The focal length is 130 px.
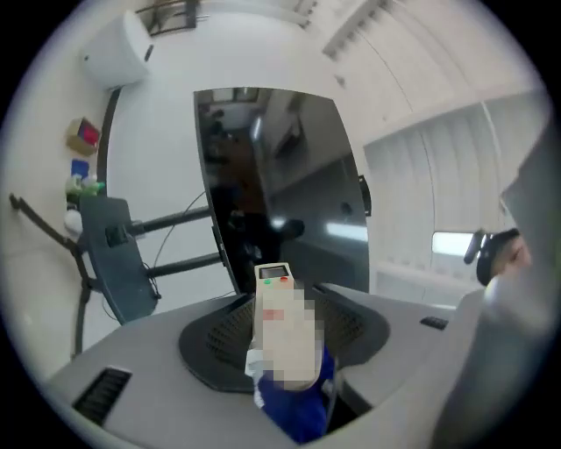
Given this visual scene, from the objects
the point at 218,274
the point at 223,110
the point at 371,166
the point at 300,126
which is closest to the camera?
the point at 223,110

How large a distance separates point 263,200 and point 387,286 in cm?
231.3

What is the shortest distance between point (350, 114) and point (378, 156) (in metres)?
0.66

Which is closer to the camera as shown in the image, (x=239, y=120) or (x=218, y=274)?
(x=239, y=120)

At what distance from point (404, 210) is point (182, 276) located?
2.19 meters

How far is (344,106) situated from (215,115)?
175.5 cm

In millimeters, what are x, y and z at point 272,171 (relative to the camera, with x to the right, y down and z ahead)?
(-35, -191, 470)

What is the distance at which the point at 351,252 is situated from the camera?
2.090ft

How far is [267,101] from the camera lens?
1.452 ft

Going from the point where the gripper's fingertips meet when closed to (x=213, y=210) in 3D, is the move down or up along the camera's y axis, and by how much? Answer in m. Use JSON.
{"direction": "up", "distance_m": 0.096}

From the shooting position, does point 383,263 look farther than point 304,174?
Yes

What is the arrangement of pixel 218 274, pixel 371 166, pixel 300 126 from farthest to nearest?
pixel 371 166 → pixel 218 274 → pixel 300 126

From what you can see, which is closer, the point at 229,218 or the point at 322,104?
the point at 229,218

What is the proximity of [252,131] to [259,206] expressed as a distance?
0.29 meters

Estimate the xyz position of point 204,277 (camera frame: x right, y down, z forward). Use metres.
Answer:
(-0.518, 0.369, 0.782)

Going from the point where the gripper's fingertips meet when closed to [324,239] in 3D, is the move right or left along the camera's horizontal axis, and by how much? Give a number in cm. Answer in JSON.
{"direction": "right", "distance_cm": 18.4}

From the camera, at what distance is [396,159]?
1106 millimetres

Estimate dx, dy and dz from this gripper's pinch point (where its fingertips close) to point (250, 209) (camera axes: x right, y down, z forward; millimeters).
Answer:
(-116, -101, 339)

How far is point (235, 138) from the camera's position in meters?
0.42

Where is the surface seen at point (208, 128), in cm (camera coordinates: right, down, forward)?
(-26.4, -34.1, 38.1)

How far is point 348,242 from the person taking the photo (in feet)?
2.05

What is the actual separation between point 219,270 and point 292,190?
0.72 m

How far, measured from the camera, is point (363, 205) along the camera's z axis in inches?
25.68

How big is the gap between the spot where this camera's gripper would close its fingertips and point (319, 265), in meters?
0.50

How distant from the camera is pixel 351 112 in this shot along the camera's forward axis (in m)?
1.29

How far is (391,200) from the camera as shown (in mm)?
1324

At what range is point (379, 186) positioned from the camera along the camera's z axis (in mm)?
1405
